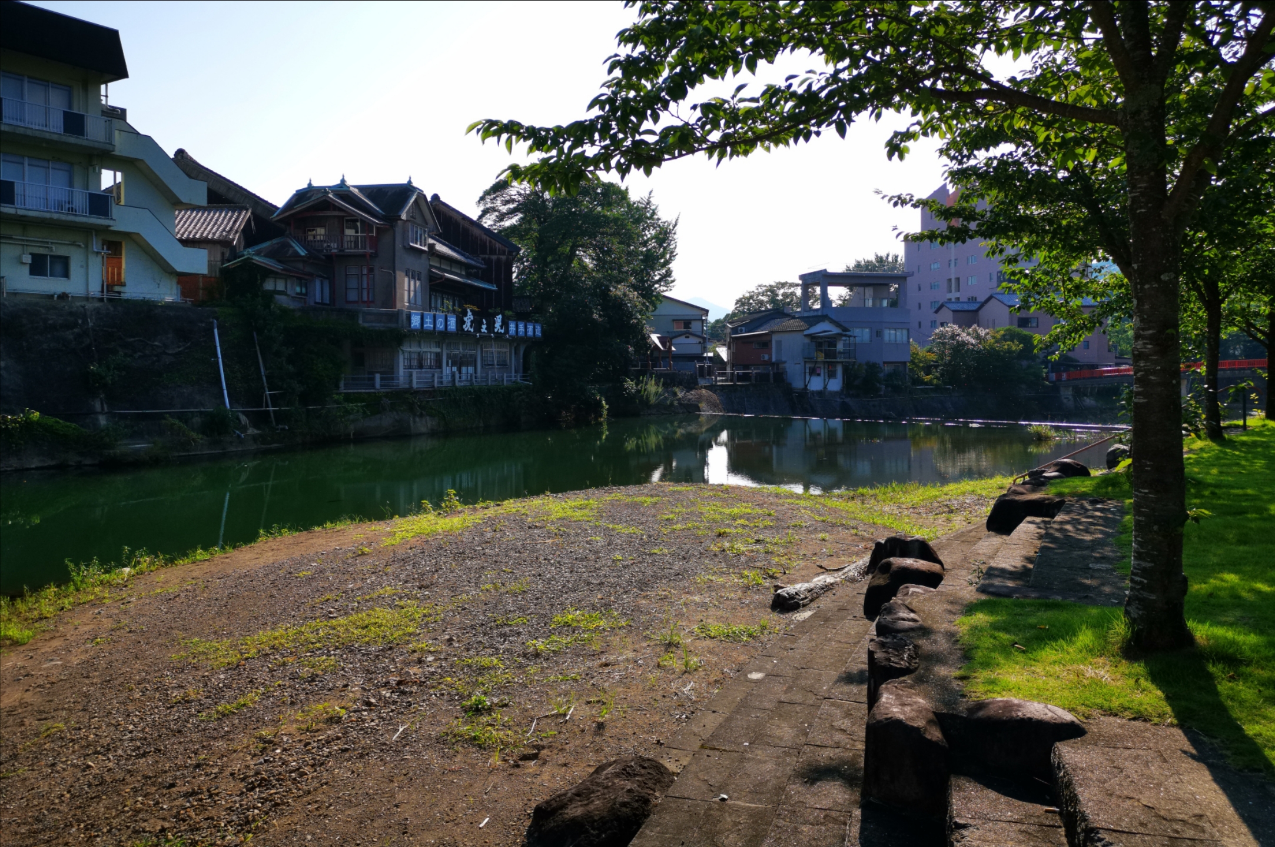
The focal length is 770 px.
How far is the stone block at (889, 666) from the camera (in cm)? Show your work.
Opposite edges: (870, 640), (869, 711)
Real size: about 38.2 cm
Size in the image = sqrt((870 - 869)^2 + (711 - 640)^2) = 71 px
Distance from the camera = focal length * real size / size in the image = 770 * 38.2 / 71 = 414.3 cm
